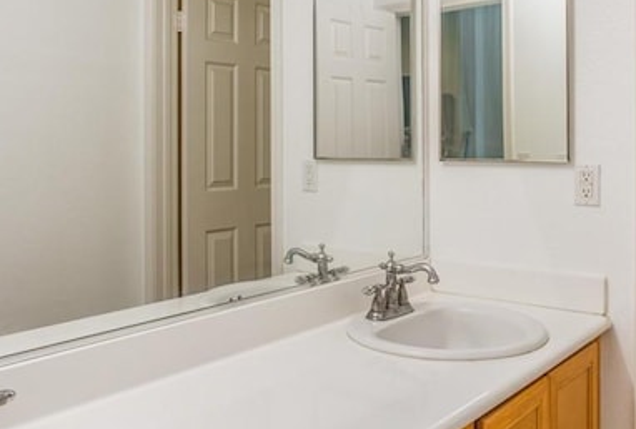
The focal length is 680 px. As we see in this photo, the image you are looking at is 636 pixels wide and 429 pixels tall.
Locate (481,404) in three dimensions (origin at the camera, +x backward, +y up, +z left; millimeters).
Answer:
(-1210, -336, -290)

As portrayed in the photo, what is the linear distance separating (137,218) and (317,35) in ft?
2.48

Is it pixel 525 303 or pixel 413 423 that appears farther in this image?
pixel 525 303

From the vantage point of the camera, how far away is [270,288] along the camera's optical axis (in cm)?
163

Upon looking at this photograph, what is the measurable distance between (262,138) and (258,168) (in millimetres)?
74

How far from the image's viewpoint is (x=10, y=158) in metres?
1.15

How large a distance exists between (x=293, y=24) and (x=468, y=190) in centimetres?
74

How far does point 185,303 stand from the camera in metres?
1.44

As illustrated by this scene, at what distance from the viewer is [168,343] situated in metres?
1.34

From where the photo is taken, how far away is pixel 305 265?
175 cm

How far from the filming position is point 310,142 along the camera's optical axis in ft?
5.91

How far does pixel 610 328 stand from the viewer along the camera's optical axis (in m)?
1.80

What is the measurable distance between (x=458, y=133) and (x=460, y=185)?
0.52 feet

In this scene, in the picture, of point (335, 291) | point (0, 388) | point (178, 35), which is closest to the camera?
point (0, 388)

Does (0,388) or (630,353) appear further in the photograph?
(630,353)

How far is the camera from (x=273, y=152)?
5.45 ft

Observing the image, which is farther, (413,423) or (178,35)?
(178,35)

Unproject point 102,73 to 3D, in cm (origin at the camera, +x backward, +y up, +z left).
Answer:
(-128, 27, 41)

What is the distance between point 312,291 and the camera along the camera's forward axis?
1698mm

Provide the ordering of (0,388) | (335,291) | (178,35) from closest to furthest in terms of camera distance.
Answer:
(0,388)
(178,35)
(335,291)

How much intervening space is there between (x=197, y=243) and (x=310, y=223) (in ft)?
1.24

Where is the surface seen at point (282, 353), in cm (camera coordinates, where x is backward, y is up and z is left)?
(-151, -31, 8)

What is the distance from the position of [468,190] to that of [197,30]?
98 centimetres
